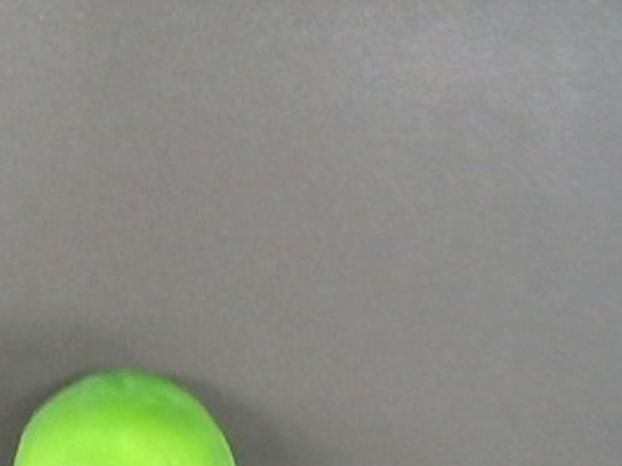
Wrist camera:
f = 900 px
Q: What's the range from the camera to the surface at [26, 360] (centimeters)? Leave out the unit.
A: 31.6
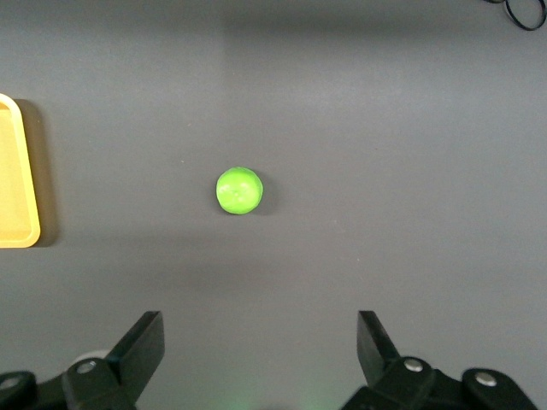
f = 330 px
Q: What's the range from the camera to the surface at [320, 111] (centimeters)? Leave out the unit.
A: 55.5
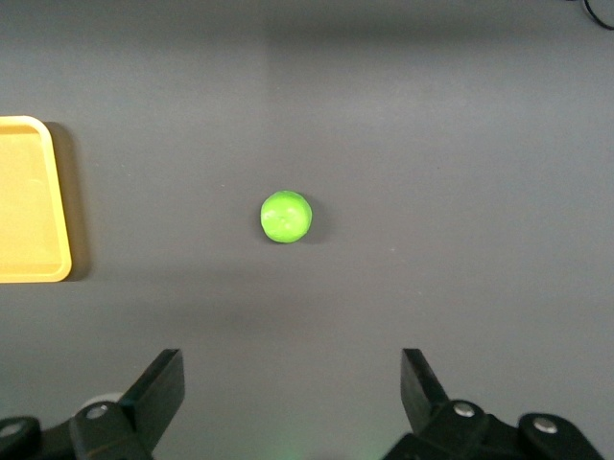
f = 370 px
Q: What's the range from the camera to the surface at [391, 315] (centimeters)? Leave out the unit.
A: 61.6
